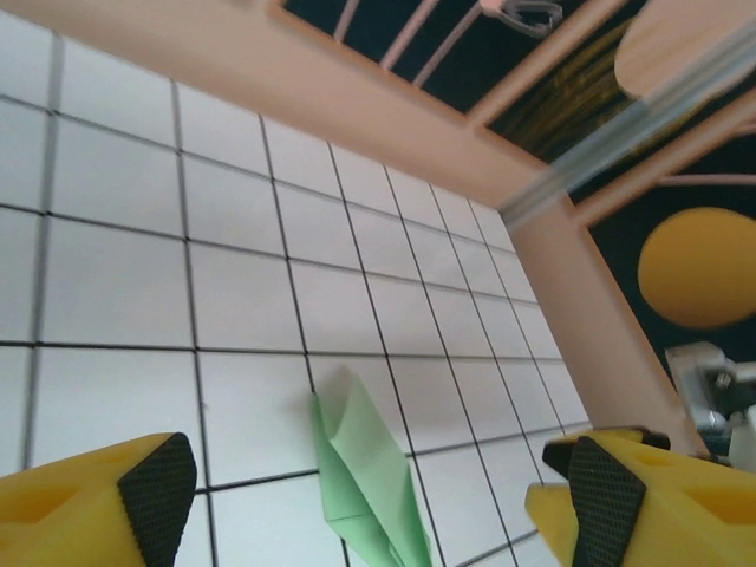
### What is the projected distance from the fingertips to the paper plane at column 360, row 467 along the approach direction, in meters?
approx. 0.214m

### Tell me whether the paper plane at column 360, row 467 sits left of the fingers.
yes

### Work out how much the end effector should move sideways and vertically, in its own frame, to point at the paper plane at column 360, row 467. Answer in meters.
0.015m left, 0.238m down

